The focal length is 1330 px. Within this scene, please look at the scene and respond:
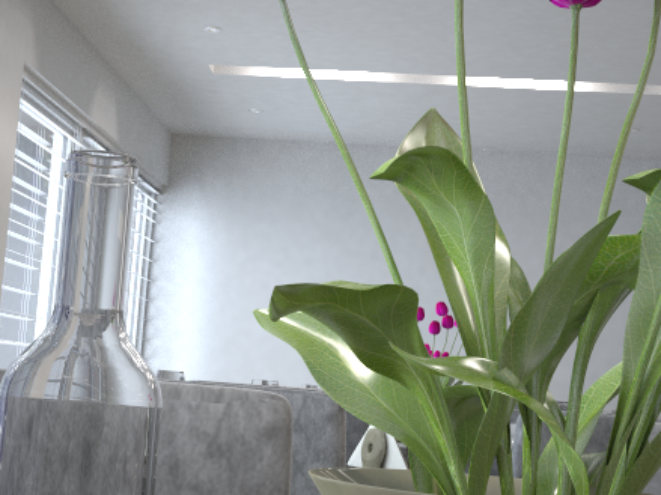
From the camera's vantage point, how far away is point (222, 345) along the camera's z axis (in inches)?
369

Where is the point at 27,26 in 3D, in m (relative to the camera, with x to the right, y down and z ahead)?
(-1.37, -1.00, 5.92)

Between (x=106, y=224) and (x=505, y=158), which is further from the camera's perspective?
(x=505, y=158)

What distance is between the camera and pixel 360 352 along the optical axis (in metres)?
0.30

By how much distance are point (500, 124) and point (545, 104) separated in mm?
661

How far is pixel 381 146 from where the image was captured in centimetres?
947

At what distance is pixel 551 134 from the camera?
8.70 meters

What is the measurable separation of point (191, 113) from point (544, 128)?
2278 millimetres

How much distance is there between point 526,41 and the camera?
256 inches

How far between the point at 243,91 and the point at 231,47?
40.7 inches

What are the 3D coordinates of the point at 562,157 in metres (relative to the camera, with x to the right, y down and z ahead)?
(0.05, -0.02, 0.32)

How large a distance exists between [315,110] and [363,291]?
8.20 meters

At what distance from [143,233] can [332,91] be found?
225 cm

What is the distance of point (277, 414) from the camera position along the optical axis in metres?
0.89

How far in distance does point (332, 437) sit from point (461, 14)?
122cm

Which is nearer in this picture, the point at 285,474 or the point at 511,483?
the point at 511,483

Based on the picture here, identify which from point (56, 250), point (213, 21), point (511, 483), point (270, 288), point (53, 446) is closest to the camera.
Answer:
point (511, 483)

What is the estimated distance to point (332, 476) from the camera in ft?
1.01

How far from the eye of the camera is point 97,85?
23.8 ft

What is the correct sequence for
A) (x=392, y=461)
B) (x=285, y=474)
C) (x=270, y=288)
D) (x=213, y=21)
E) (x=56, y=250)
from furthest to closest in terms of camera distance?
1. (x=270, y=288)
2. (x=56, y=250)
3. (x=213, y=21)
4. (x=392, y=461)
5. (x=285, y=474)

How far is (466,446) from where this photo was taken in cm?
33

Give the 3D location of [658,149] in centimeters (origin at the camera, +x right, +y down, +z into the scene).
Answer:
(215, -65, 897)
